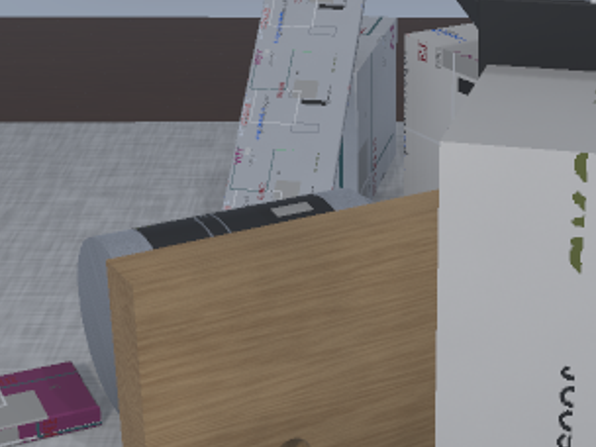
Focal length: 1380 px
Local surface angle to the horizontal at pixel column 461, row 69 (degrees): 89 deg
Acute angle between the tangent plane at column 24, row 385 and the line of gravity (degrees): 90 deg
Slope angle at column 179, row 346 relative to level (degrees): 90 deg
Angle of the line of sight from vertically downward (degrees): 68 deg
